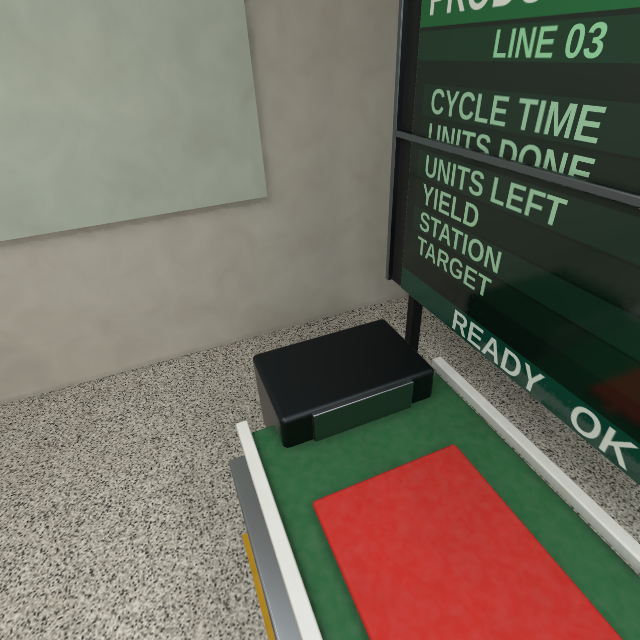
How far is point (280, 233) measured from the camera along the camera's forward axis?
12.007ft

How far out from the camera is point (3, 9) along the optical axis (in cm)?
225.4

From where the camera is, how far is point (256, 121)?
3.04 m

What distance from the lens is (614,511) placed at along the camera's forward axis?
8.059 feet

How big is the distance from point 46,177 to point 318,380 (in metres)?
2.31

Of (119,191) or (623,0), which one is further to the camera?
(119,191)

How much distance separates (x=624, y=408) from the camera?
4.997ft

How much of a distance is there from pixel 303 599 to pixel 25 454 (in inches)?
106.61

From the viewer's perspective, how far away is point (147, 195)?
3.01 metres

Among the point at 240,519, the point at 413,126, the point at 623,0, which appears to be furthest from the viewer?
the point at 240,519

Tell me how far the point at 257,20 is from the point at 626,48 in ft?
7.92

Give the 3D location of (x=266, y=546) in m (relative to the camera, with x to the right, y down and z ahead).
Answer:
(-0.239, 1.011, 1.811)

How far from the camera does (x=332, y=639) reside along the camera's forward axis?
131.9cm

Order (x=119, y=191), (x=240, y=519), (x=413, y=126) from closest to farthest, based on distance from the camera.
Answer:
(x=413, y=126)
(x=240, y=519)
(x=119, y=191)

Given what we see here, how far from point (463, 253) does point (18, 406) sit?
12.224ft

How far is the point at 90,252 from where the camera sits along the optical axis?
10.282ft

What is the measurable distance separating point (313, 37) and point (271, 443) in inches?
112.43

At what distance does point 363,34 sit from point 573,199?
2.42 m

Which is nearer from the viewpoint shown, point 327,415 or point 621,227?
point 621,227

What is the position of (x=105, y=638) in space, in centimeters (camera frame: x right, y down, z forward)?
(-108.0, 160.3, 204.2)

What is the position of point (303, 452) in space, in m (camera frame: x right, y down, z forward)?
(-0.078, 0.630, 1.930)

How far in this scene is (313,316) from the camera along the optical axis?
4.28 metres

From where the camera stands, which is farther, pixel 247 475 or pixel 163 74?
pixel 163 74
